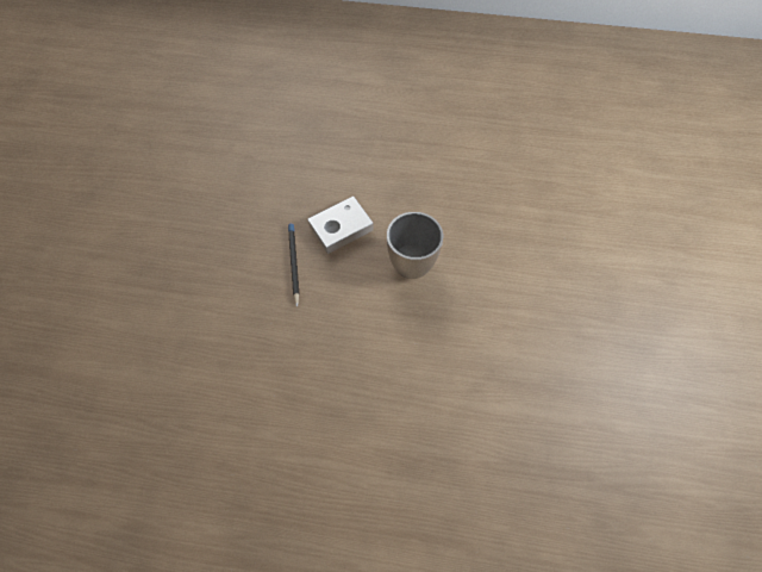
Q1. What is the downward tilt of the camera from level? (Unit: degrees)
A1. approx. 63°

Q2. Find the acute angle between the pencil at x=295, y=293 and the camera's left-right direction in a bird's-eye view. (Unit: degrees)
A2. approx. 82°

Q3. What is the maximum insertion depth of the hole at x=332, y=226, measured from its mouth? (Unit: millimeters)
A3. approx. 13 mm

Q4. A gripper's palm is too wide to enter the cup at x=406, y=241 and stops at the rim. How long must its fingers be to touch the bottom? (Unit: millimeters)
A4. approx. 52 mm

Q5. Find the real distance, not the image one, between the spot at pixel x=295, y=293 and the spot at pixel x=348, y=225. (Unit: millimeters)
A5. approx. 101 mm

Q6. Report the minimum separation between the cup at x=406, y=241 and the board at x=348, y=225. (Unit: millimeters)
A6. approx. 38 mm

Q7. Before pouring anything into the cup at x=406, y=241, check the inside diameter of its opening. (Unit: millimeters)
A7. approx. 55 mm

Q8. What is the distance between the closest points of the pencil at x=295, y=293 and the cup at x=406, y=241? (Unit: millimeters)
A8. approx. 106 mm

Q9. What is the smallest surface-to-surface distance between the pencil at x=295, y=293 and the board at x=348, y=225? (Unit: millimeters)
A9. approx. 17 mm

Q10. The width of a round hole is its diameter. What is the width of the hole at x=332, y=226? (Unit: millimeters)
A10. approx. 19 mm

